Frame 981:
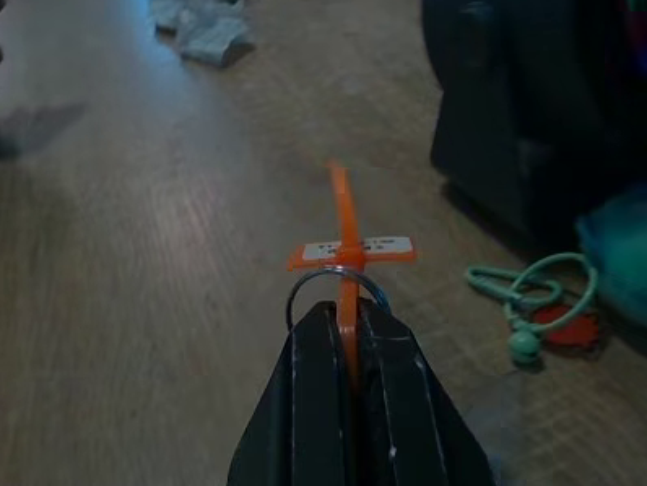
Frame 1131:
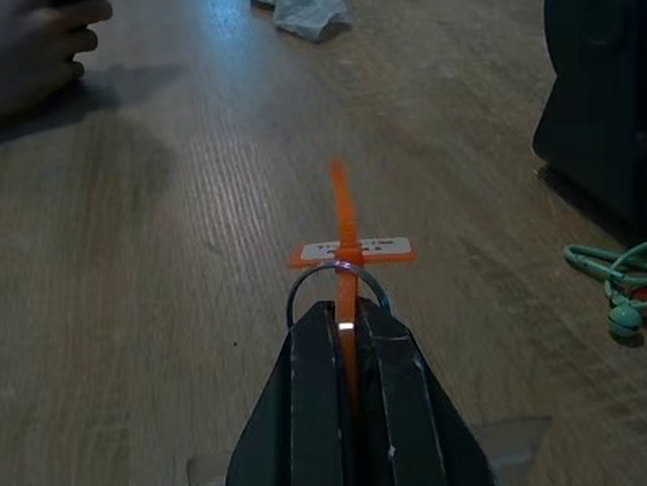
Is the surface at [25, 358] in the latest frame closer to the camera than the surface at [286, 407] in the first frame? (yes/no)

No.

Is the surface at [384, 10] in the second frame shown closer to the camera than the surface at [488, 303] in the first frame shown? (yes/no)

No.

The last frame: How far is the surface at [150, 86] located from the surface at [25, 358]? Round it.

Approximately 0.28 metres.

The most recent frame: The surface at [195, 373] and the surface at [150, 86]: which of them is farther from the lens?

The surface at [150, 86].

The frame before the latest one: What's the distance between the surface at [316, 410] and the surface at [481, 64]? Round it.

Approximately 0.23 metres.

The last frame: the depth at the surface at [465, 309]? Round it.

Approximately 0.29 metres.

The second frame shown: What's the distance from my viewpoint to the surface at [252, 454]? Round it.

Approximately 0.07 metres.

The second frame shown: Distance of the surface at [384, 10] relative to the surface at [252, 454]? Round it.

Approximately 0.58 metres.

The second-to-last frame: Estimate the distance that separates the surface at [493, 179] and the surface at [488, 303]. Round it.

Approximately 0.06 metres.

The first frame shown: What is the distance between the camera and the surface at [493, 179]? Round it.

Approximately 0.30 metres.

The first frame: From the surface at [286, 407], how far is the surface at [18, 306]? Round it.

Approximately 0.29 metres.

